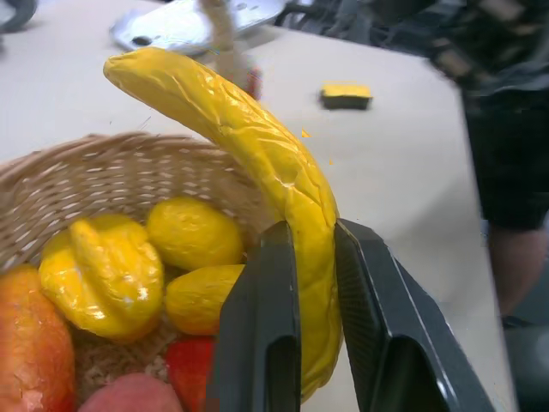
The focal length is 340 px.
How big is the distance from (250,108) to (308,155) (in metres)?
0.02

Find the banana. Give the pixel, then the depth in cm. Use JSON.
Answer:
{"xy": [265, 163], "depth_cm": 10.0}

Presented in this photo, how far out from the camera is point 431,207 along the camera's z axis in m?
0.35

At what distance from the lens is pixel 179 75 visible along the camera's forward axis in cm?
11.0

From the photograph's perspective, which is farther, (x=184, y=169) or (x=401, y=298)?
(x=184, y=169)

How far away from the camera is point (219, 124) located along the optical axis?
0.347 feet

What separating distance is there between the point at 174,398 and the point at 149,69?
5.70 inches

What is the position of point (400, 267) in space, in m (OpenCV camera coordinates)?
(0.026, 0.012, 0.070)

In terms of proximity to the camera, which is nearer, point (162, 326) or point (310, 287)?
point (310, 287)

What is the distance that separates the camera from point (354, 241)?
0.08m

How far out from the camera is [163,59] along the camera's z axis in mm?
113

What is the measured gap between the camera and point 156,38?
54.2 centimetres

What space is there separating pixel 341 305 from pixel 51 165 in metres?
0.20

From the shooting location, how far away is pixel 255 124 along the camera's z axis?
0.341ft

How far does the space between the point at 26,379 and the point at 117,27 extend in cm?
58.3

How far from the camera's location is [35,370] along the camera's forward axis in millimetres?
159

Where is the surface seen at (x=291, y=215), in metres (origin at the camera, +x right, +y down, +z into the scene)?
(0.005, 0.002, 0.093)
